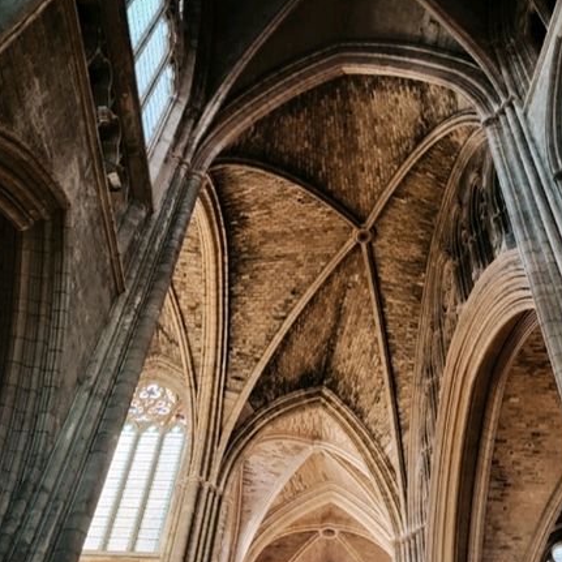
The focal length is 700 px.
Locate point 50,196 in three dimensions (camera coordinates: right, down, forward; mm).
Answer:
(-1696, -622, 5327)

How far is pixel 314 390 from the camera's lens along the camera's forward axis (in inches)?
596

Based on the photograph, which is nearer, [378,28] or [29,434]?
[29,434]

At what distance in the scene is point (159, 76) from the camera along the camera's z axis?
906 centimetres

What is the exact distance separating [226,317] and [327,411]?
3146 millimetres

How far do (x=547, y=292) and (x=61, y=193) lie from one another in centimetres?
421

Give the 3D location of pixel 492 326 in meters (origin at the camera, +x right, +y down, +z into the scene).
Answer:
(2.89, 0.63, 9.44)

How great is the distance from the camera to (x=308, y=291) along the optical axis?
1422 centimetres

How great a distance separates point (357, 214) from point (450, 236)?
2031mm

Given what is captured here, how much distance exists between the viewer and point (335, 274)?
46.6 ft

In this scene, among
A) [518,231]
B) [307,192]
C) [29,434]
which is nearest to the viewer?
[29,434]

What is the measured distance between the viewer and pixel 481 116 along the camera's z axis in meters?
8.96

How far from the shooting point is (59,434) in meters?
5.18

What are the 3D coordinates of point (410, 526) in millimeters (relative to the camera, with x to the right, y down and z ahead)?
(2312, 4393, 12325)

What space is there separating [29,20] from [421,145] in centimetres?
858

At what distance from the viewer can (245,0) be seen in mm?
10722

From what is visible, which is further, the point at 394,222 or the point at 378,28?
the point at 394,222

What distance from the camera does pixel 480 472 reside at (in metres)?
10.5

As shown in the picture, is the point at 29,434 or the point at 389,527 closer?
the point at 29,434

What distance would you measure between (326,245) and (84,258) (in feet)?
27.8

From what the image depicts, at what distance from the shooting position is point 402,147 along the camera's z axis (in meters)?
12.3

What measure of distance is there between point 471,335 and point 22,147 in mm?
7115

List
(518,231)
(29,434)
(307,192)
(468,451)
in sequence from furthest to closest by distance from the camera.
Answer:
(307,192), (468,451), (518,231), (29,434)
